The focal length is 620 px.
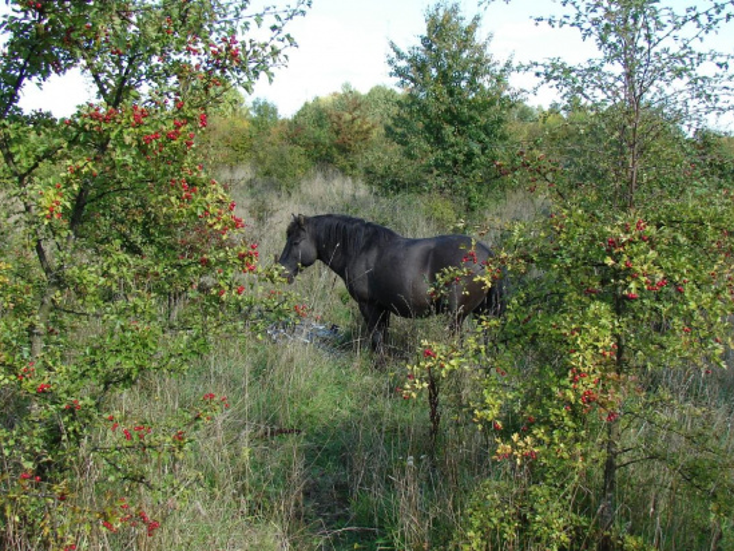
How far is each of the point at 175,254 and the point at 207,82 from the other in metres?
0.83

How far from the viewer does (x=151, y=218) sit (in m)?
3.35

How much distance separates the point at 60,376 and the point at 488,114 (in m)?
10.4

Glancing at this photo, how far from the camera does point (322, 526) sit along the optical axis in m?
3.56

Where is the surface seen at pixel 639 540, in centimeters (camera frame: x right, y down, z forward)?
(115, 112, 257)

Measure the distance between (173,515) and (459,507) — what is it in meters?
1.43

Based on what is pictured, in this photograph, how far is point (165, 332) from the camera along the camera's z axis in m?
3.28

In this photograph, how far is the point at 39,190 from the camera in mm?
2289

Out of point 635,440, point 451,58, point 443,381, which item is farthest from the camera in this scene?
point 451,58

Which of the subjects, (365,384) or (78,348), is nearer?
(78,348)

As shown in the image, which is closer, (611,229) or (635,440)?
(611,229)

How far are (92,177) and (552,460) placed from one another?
232cm

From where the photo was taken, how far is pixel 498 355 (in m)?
2.79

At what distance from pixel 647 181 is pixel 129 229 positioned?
2.95 meters

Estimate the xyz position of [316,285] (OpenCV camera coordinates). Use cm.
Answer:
(-64, 13, 772)

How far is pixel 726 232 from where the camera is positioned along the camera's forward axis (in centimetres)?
246

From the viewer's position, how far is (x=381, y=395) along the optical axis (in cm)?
480

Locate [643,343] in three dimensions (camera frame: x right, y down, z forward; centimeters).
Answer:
(117, 29, 260)

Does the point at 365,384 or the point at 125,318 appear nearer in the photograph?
the point at 125,318

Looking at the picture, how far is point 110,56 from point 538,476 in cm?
274

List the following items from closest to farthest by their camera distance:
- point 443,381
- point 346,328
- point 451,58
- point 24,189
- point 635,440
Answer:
point 24,189, point 635,440, point 443,381, point 346,328, point 451,58

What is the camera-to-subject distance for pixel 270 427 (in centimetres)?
441

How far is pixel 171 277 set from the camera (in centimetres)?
307
